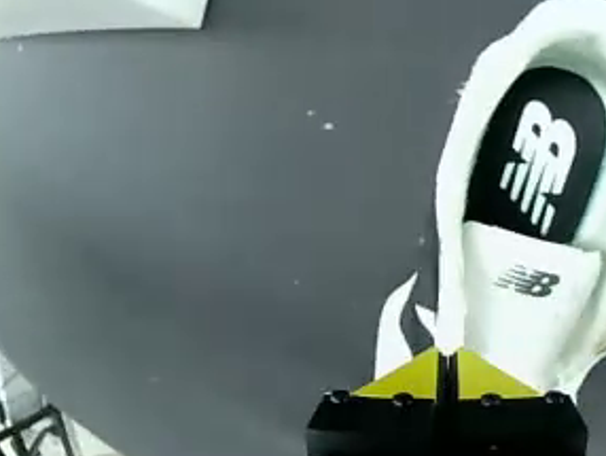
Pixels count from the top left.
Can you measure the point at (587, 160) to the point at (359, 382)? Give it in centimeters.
They're about 19.4 centimeters apart.
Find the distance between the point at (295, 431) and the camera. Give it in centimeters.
About 30.7 centimeters.
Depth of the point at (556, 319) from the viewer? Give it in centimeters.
Around 14.6 centimeters.
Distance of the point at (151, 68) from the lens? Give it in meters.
The depth is 0.325 meters.
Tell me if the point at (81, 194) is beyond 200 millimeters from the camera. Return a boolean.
true
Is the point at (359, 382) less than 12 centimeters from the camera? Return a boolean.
false
